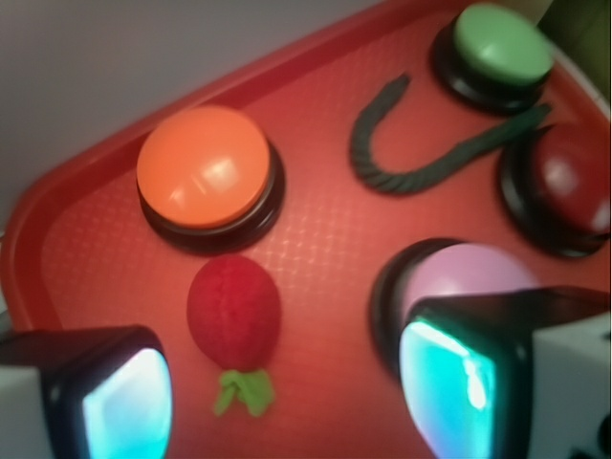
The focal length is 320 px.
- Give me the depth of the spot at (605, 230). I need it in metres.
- 0.162 m
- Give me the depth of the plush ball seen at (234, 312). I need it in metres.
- 0.135 m
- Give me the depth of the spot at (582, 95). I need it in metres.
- 0.215 m
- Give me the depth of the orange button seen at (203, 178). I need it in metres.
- 0.156 m
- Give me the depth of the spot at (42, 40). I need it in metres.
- 0.134 m
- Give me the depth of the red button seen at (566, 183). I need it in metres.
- 0.165 m
